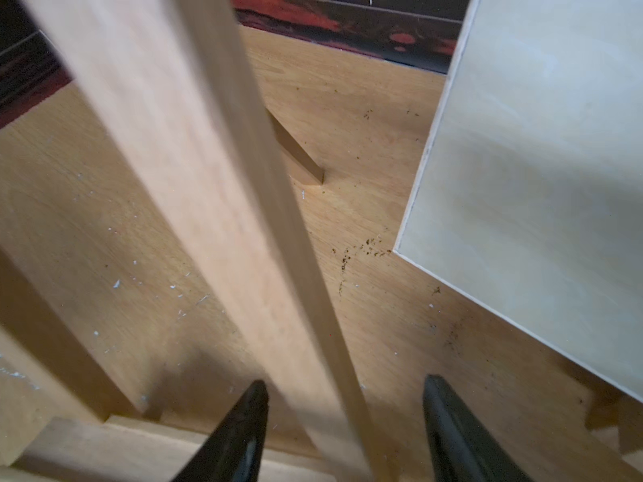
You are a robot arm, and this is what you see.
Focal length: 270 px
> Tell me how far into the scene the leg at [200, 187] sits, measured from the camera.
0.046 m, roughly.
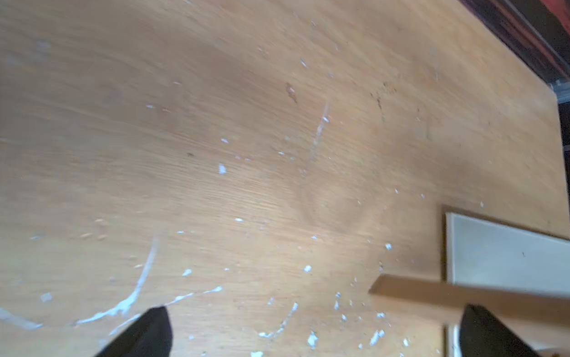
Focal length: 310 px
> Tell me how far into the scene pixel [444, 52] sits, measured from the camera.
0.434 m, roughly.
